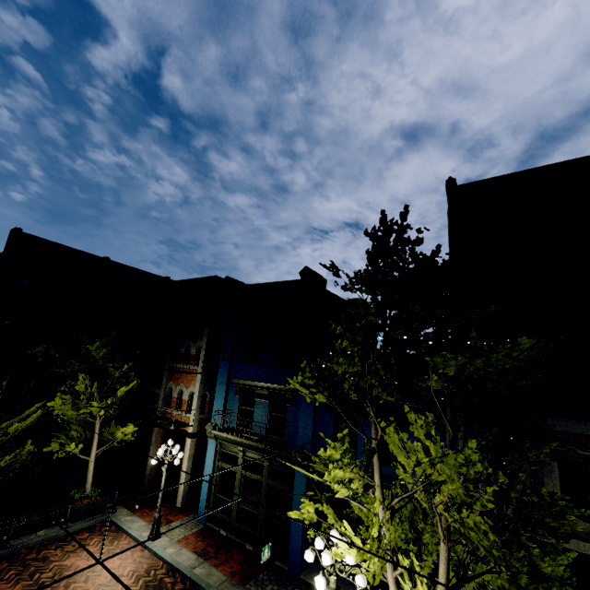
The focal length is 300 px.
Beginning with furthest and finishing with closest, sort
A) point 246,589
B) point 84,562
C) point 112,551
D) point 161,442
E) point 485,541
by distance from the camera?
point 161,442
point 112,551
point 84,562
point 246,589
point 485,541

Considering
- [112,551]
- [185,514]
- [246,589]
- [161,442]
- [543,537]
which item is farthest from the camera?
[161,442]

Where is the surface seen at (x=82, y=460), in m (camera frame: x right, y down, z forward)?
(-13.99, 10.89, 19.42)

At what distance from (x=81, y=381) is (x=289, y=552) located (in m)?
10.4

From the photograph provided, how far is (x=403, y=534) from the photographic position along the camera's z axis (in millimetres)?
7312

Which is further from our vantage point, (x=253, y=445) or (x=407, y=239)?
(x=253, y=445)

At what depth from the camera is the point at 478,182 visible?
10336mm

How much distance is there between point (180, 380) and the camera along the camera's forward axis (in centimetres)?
1706

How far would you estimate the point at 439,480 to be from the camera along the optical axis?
5.68 meters

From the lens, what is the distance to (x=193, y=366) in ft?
54.5

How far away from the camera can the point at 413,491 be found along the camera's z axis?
6.04 metres

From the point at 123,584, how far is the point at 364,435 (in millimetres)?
5543

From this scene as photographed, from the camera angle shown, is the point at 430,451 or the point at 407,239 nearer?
the point at 430,451

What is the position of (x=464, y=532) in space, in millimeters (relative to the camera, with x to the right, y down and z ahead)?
(3125, 4385, 5449)

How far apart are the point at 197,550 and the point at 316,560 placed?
461 centimetres

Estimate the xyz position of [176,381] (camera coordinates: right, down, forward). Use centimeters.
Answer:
(-692, 504, 1723)

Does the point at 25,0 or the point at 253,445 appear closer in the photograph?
the point at 253,445

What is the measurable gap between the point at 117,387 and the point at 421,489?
45.3 ft

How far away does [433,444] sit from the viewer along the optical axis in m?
5.75

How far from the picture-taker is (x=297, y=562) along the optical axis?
10570mm

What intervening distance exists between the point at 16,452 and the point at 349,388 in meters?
12.3

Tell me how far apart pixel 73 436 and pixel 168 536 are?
5860 mm

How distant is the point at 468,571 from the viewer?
6227 mm
